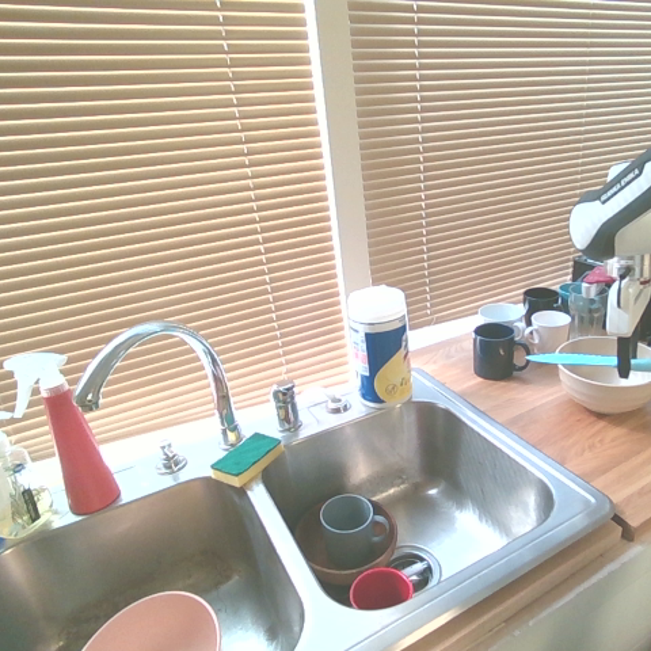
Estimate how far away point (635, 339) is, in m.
0.936
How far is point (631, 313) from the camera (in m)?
0.810
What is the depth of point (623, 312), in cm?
80.5
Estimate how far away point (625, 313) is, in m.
0.804
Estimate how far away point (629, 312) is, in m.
0.803
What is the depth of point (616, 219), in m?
0.668
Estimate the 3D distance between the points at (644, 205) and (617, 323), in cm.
24.0
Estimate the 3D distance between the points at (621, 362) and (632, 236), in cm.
25.3
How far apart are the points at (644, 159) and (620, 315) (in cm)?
27.2
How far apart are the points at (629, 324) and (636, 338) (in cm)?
14.2
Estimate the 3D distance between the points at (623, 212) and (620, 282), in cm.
17.9
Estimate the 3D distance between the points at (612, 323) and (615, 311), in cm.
1.9
